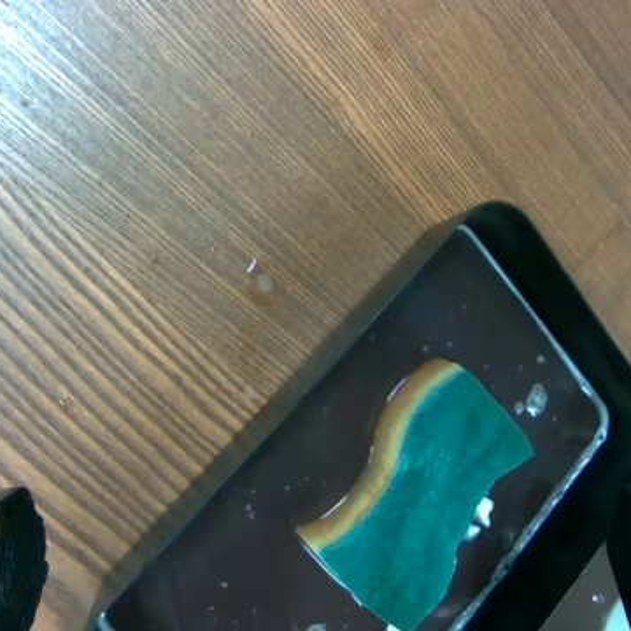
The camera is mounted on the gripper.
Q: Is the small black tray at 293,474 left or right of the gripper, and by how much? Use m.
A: Roughly 0.016 m left for the small black tray at 293,474.
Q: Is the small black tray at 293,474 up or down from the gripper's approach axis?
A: For pointing at the small black tray at 293,474, the required vertical shift in the tool frame is down.
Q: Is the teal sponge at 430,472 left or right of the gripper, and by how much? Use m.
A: Roughly 0.049 m right for the teal sponge at 430,472.
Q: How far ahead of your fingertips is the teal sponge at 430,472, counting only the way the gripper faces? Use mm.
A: About 137 mm.
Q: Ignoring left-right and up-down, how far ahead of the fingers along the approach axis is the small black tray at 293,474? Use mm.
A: The small black tray at 293,474 is 141 mm ahead.
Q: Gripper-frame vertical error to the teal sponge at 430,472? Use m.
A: For the arm to point straight at the teal sponge at 430,472, its up/down shift in gripper coordinates is 0.111 m down.
